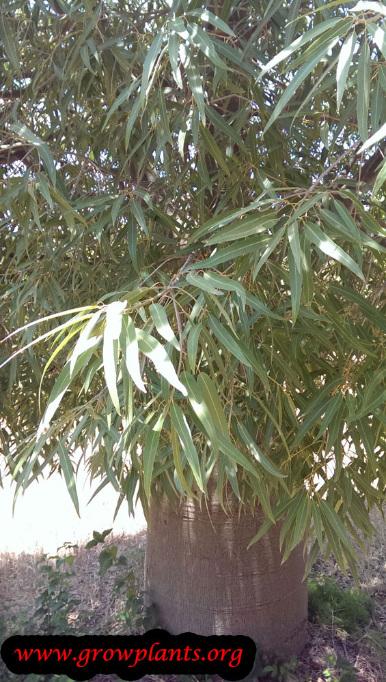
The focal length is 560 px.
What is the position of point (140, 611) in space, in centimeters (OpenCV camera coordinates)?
(-22, 111, 230)

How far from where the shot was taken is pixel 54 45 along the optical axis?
4.91 ft

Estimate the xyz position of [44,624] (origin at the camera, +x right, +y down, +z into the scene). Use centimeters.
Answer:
(-62, 119, 234)

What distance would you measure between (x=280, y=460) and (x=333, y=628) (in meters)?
1.44

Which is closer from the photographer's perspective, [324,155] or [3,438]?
[324,155]

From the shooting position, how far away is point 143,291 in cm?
76

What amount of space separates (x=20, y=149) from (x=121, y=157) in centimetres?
29

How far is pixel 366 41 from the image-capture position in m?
0.69

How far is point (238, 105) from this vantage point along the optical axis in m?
1.52

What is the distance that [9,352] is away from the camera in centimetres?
176

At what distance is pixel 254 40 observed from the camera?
129cm

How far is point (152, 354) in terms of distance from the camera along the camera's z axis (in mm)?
615

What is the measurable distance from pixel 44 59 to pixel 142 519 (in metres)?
2.99

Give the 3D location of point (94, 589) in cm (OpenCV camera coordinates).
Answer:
(-51, 130, 293)

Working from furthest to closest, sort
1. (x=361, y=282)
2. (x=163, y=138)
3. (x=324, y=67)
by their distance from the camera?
(x=361, y=282), (x=324, y=67), (x=163, y=138)

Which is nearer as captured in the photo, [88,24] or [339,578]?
[88,24]

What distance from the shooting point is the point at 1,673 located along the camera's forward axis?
7.01 feet

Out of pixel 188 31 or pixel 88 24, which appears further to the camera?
pixel 88 24

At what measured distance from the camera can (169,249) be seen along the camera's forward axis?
1.64m

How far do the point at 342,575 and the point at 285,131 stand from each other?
97.8 inches

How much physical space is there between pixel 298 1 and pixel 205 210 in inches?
23.8

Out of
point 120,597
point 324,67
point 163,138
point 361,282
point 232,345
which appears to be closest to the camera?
point 232,345

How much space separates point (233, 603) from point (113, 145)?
1622mm
